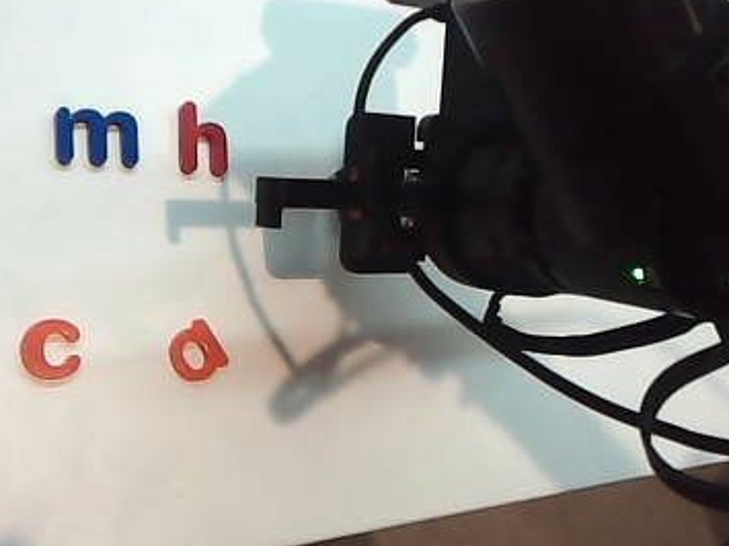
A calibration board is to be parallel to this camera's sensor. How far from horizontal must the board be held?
29°

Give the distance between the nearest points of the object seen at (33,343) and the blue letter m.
64 mm

